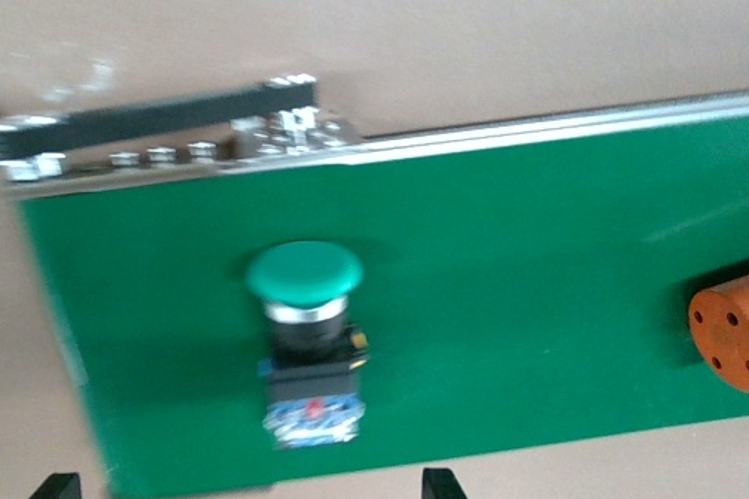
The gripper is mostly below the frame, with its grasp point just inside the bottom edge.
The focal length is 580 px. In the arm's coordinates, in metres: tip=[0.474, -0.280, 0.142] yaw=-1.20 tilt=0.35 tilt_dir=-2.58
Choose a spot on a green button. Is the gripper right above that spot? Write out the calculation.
Green button: at (303, 274)
Going straight down, the gripper lands at: (252, 338)
Gap right in the image ~ 0.020 m
Gap up in the image ~ 0.032 m
Image right, in the arm's axes = (cos(yaw), sin(yaw)) = (cos(-1.20), sin(-1.20)) = (0.362, -0.932)
Image up, in the arm's axes = (-sin(yaw), cos(yaw)) = (0.932, 0.362)
Move = gap right * image right + gap up * image up = 0.020 * (0.362, -0.932) + 0.032 * (0.932, 0.362) = (0.037, -0.007) m
Goal = tip + move = (0.474, -0.280) + (0.037, -0.007) = (0.511, -0.287) m
Distance to move = sqrt(0.037**2 + (-0.007)**2) = 0.038 m
Lined up (within 0.02 m)? 0.038 >= 0.02, so no
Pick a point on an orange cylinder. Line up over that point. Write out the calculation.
Orange cylinder: at (725, 312)
Going straight down, the gripper lands at: (252, 338)
Gap right in the image ~ 0.188 m
Gap up in the image ~ 0.011 m
Image right, in the arm's axes = (cos(yaw), sin(yaw)) = (cos(-1.20), sin(-1.20)) = (0.362, -0.932)
Image up, in the arm's axes = (-sin(yaw), cos(yaw)) = (0.932, 0.362)
Move = gap right * image right + gap up * image up = 0.188 * (0.362, -0.932) + 0.011 * (0.932, 0.362) = (0.078, -0.171) m
Goal = tip + move = (0.474, -0.280) + (0.078, -0.171) = (0.552, -0.451) m
Distance to move = sqrt(0.078**2 + (-0.171)**2) = 0.188 m
Already lined up (within 0.02 m)? 0.188 >= 0.02, so no
